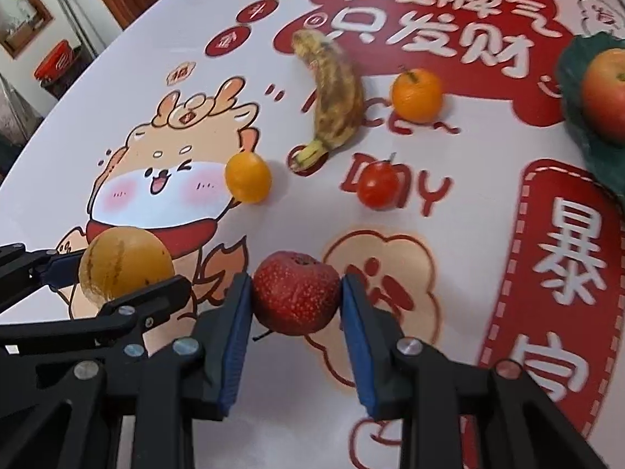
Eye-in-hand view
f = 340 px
### To pick up the cherry tomato at pixel (378, 185), how wide is it across?
Somewhere near 1.0 inches.

